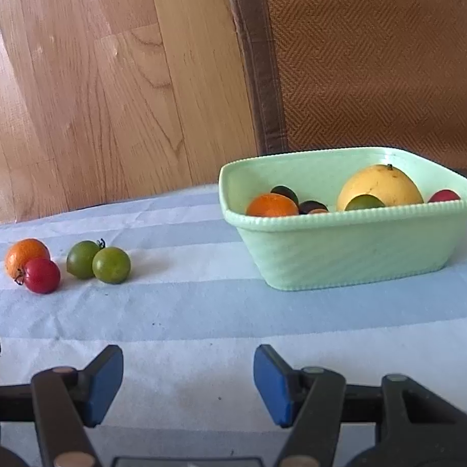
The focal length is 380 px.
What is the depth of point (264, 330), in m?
0.200
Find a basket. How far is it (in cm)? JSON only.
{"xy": [330, 249], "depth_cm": 20.1}
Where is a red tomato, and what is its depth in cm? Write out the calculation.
Location: (40, 277)
Edges: (37, 293), (46, 258)
Span in pixels = sqrt((46 - 37)^2 + (293 - 258)^2) = 36 px
Actual span ≈ 2.7 cm
Distance from the camera = focal length * actual span / span in pixels = 380 * 2.7 / 36 = 28.5 cm
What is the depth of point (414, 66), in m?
0.361
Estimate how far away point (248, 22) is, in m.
0.367
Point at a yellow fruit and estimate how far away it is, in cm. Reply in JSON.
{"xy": [390, 184], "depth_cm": 21.1}
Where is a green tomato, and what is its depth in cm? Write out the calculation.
Location: (111, 263)
Edges: (92, 262), (130, 268)
Span in pixels = sqrt((130 - 92)^2 + (268 - 262)^2) = 38 px
Actual span ≈ 2.8 cm
Distance from the camera = focal length * actual span / span in pixels = 380 * 2.8 / 38 = 28.0 cm
